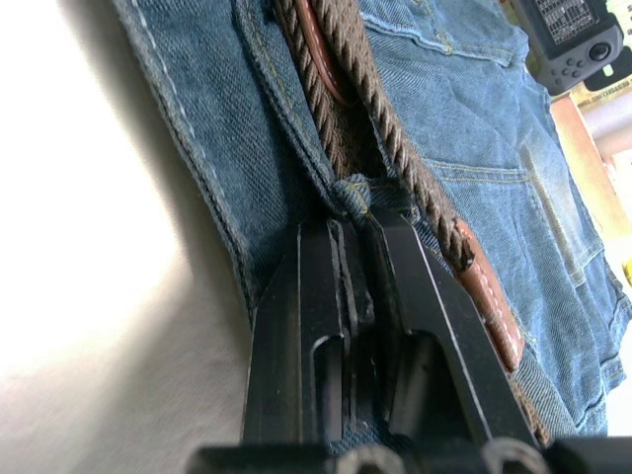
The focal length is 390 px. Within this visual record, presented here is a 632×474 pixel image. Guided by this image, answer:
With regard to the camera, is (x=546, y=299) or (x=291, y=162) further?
(x=546, y=299)

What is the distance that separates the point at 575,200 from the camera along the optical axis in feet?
1.303

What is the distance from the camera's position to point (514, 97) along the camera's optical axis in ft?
1.013

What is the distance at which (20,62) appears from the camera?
2.83 inches

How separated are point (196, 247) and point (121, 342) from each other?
24 millimetres

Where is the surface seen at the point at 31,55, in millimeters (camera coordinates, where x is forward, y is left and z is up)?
(73, 54, 34)

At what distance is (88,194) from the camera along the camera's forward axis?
0.243ft

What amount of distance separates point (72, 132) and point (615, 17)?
64.3cm

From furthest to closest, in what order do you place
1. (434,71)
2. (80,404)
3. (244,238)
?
(434,71)
(244,238)
(80,404)

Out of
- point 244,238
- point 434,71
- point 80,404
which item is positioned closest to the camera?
point 80,404

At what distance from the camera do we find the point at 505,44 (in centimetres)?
31.4

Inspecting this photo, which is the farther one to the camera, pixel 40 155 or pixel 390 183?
pixel 390 183

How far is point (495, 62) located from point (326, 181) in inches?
10.44

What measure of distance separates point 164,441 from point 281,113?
0.075m

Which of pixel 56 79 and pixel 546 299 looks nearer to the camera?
pixel 56 79

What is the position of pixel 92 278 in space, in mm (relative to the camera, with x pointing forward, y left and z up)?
(71, 41, -8)

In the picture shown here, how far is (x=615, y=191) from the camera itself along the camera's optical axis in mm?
494

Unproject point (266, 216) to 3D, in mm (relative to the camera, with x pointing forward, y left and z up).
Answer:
(90, 11, 5)

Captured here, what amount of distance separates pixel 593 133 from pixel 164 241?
64.4cm

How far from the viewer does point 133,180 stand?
8.0 centimetres

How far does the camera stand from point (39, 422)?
0.061 meters

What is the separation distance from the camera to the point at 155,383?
0.073 m

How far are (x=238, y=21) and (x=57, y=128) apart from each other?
50 millimetres
